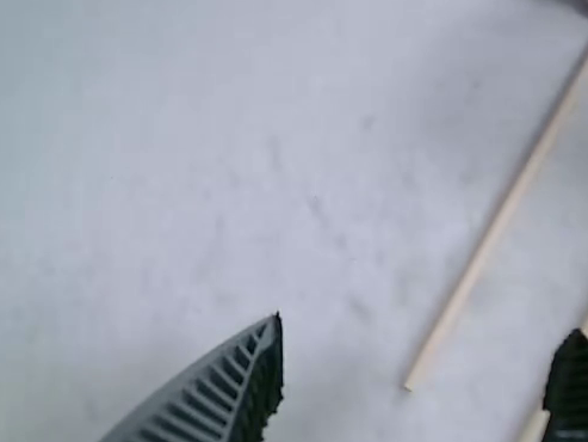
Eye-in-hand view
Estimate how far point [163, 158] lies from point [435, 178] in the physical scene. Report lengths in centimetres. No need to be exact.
I'd say 14 cm.
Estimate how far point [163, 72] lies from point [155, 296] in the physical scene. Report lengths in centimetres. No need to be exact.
I'd say 14 cm.
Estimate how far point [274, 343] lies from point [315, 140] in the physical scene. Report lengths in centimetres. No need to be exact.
I'd say 16 cm.
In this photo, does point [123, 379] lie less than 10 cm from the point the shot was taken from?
No
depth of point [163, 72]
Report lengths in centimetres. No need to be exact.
31 cm.
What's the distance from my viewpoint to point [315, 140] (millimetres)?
Approximately 261 mm.
